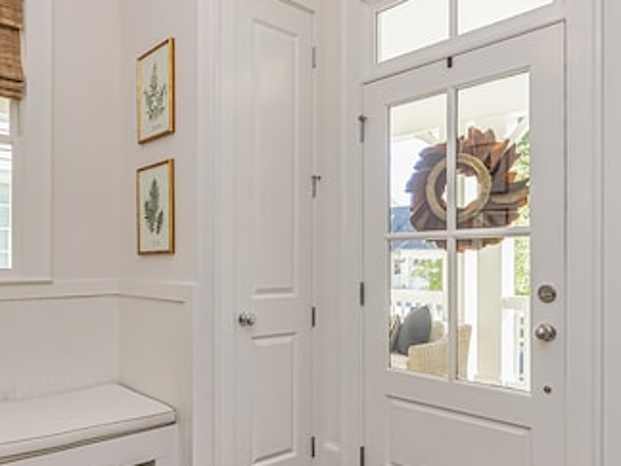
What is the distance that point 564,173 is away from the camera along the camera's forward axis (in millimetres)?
2110

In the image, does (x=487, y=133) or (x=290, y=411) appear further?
(x=290, y=411)

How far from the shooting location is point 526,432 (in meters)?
2.19

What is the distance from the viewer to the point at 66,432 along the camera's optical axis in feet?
7.04

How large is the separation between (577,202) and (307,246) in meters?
1.26

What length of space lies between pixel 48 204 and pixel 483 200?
2029mm

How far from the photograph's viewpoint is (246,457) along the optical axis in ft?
8.50

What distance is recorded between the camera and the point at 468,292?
238cm

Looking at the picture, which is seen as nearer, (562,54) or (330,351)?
(562,54)

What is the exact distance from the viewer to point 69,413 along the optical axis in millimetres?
2380

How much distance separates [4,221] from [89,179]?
473mm

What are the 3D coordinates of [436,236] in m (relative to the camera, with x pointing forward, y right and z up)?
(2.48, 0.52, -0.02)

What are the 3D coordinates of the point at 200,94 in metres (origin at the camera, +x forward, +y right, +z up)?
(2.45, -0.49, 0.60)

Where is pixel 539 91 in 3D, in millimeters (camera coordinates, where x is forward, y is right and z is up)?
(2184, 832, 520)

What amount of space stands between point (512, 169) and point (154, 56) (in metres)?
1.71

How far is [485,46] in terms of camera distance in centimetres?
233

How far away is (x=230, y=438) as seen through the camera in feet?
8.24

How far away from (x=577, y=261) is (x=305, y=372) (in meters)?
1.38

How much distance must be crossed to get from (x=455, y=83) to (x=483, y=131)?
246 mm

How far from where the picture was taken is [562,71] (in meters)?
2.13
